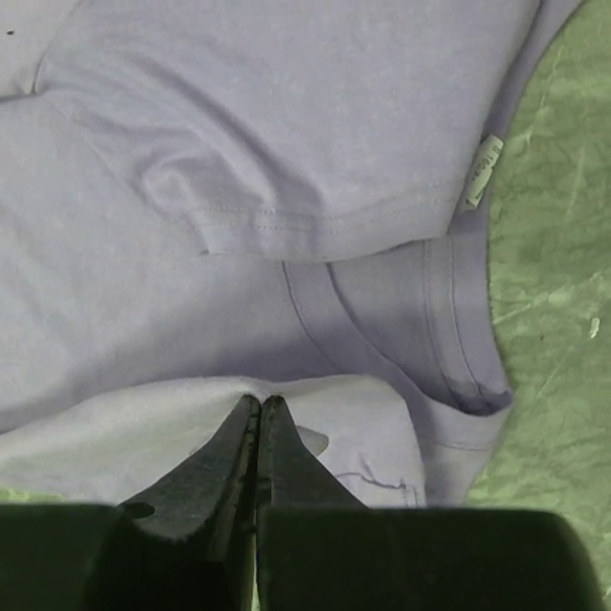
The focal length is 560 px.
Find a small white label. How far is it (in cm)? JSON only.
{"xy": [490, 148], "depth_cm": 22.3}
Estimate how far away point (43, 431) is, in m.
0.29
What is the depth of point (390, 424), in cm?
24.7
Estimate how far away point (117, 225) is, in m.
0.26
